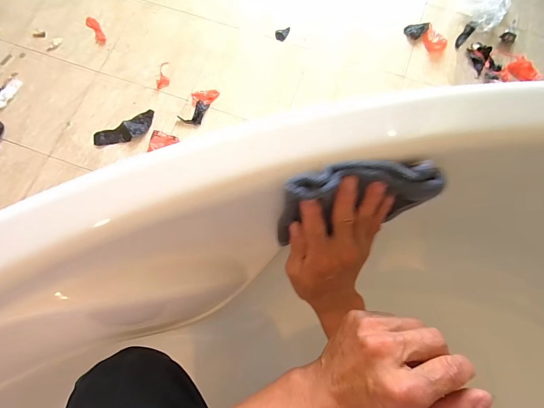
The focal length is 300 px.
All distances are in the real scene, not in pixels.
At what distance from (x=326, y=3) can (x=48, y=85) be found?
91.1 centimetres

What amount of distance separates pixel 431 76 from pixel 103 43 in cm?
102.1

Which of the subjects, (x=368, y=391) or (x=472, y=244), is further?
(x=472, y=244)

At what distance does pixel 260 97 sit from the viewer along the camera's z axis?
0.899m

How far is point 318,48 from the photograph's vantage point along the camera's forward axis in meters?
0.941

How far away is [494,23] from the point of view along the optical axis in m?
0.928

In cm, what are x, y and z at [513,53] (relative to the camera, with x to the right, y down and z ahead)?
(74.3, -46.3, 92.2)

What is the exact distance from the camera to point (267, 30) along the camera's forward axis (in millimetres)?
961

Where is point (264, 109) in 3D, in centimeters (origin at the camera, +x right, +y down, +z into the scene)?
(-2.1, -27.7, 88.0)

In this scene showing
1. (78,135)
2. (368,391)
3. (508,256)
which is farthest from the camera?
(78,135)

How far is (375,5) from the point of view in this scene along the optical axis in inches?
39.31

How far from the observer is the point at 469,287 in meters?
0.711

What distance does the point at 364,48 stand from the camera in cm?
94.9

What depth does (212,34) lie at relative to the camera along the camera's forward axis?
37.57 inches

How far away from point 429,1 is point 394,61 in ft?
0.871

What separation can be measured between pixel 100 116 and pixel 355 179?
0.879 metres

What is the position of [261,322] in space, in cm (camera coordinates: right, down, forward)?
(-2.1, 24.0, 60.9)

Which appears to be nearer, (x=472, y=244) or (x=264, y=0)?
(x=472, y=244)

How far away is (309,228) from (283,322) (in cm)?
39.5

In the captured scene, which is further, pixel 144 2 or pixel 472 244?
pixel 144 2

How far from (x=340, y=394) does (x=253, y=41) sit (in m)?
0.989

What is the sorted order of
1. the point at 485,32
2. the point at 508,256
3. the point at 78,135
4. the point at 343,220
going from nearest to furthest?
the point at 343,220 < the point at 508,256 < the point at 78,135 < the point at 485,32

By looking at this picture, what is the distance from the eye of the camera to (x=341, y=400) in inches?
9.04
